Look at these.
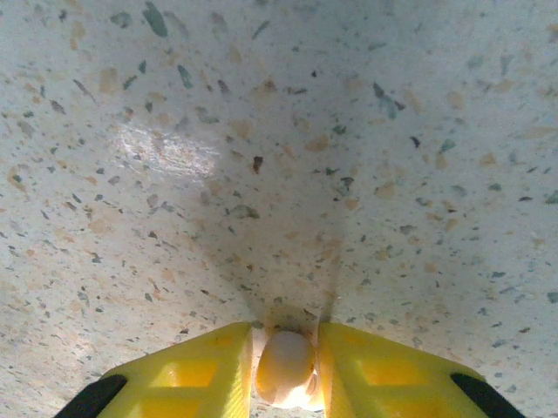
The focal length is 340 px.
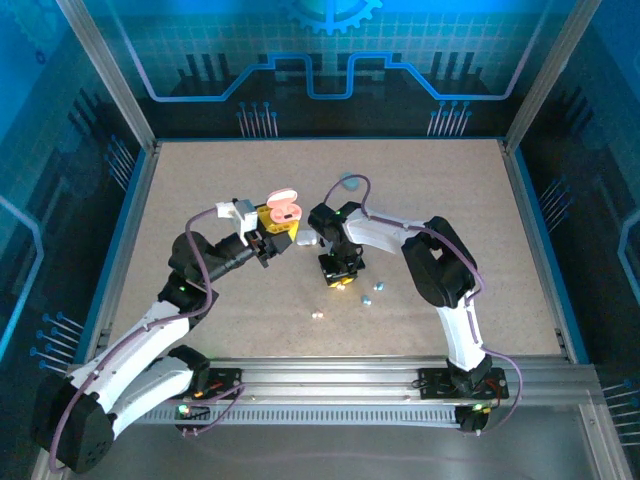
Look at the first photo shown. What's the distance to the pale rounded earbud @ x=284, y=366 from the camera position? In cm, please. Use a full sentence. The camera sees the pale rounded earbud @ x=284, y=366 at a depth of 8.5 centimeters.
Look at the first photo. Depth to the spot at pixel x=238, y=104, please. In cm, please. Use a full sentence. The spot at pixel x=238, y=104 lies at roughly 6.1 centimeters from the camera.
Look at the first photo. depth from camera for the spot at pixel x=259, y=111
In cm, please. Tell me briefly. The spot at pixel x=259, y=111 sits 6.1 centimeters from the camera.
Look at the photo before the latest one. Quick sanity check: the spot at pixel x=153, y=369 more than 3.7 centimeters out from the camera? yes
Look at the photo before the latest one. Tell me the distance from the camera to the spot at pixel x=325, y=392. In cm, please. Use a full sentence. The scene depth at the spot at pixel x=325, y=392 is 8.1 centimeters.
